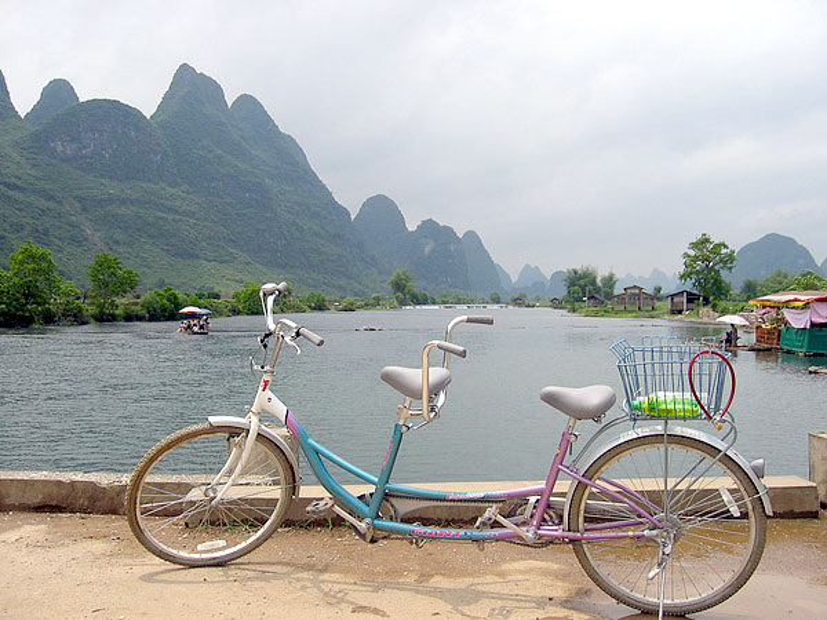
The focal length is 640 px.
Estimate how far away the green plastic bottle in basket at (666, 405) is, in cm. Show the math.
Edge pixels: (629, 403), (700, 407)
Actual size ≈ 32.5 cm
Apparent size = sqrt((700 - 629)^2 + (407 - 403)^2) = 71 px
Depth = focal length * actual size / apparent size = 640 * 32.5 / 71 = 293.0 cm
